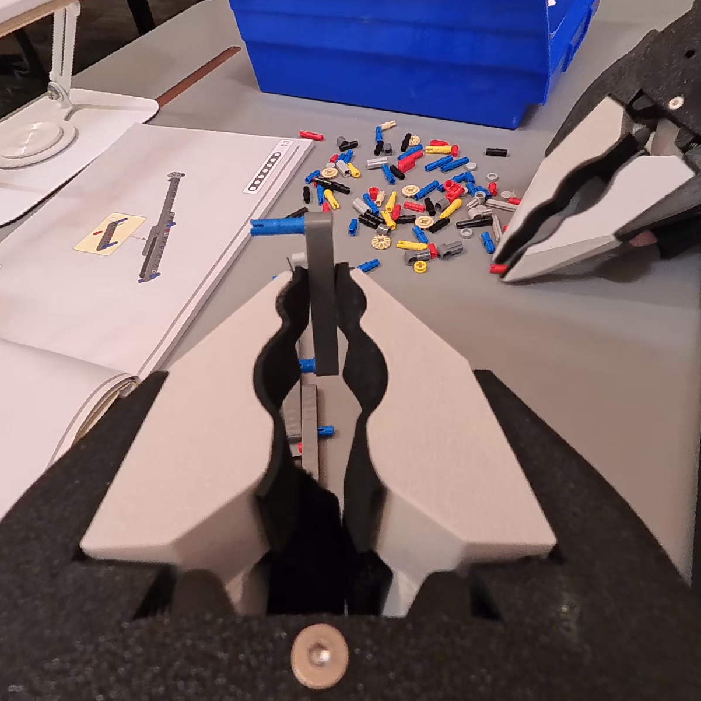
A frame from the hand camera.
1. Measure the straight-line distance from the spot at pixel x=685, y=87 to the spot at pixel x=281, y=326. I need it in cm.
23.5 centimetres.
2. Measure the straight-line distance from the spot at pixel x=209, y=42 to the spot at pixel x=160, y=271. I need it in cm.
43.0 centimetres.
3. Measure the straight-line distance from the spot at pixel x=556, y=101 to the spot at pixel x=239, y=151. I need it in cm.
28.4 centimetres.
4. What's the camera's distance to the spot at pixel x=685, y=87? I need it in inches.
8.7 inches.
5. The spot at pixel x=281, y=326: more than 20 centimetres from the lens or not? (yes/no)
No.
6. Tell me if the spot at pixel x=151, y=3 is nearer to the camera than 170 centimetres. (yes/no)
No.
